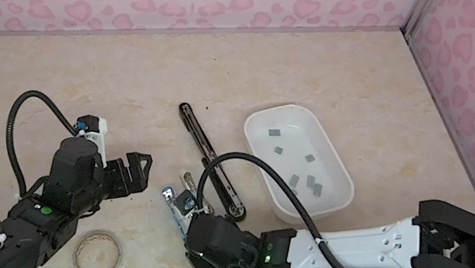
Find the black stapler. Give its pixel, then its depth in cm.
(186, 111), 103.9 cm
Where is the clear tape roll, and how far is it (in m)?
(97, 255), 0.860 m
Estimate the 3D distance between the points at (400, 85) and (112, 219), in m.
0.770
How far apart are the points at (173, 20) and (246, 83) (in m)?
0.274
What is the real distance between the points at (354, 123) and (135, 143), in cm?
50.5
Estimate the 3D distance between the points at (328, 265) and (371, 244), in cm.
6.2
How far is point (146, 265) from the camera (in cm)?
84.9
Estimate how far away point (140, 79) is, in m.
1.136
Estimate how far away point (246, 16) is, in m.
1.236
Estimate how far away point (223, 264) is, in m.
0.651
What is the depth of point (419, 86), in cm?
112.0
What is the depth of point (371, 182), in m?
0.958
